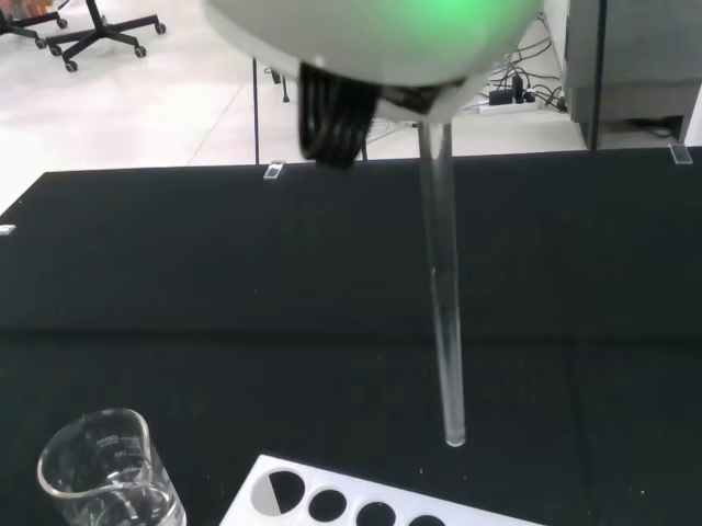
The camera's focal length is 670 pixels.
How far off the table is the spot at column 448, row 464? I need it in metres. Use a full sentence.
Measured up from the table, the spot at column 448, row 464 is at 0.000 meters.
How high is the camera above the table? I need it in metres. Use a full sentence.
The lens's height over the table is 0.417 meters.
